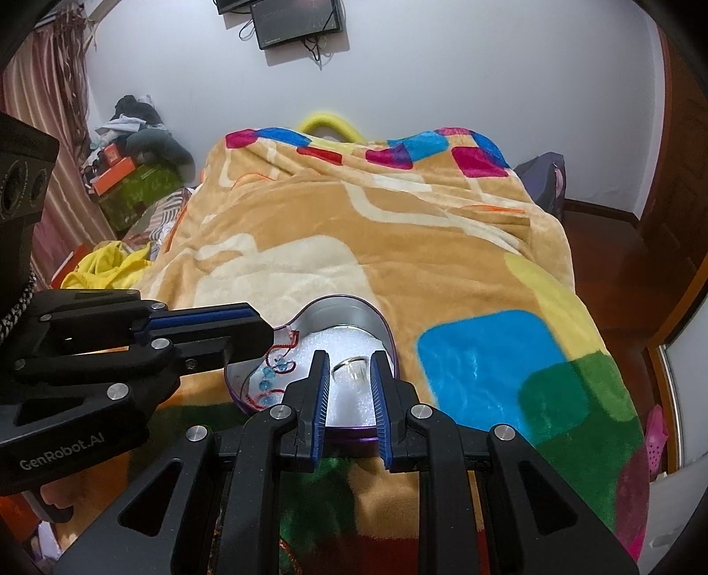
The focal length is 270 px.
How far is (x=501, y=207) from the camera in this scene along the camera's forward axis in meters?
0.360

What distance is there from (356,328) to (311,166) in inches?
17.63

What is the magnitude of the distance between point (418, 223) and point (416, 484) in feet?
0.779

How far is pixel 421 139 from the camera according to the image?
1.871 feet

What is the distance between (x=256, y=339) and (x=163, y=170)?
1819 millimetres

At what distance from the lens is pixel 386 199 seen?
302mm

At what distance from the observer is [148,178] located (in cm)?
121.0

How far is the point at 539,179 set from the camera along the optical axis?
920 millimetres

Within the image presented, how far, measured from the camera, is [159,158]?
4.102ft

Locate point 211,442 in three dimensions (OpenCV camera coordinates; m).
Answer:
(-0.038, 0.043, 0.063)

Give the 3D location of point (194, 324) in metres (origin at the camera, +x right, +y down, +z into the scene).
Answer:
(-0.058, 0.013, 0.095)

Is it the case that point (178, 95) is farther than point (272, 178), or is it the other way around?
point (178, 95)

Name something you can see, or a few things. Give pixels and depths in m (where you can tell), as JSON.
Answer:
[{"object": "heart-shaped purple tin", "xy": [349, 310], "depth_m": 0.179}, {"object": "gold ring", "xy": [349, 366]}]

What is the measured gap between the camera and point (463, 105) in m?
0.967

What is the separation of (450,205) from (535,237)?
0.148m

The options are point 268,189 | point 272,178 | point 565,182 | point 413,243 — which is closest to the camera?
point 413,243

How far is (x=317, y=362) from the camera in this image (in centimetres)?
11.0
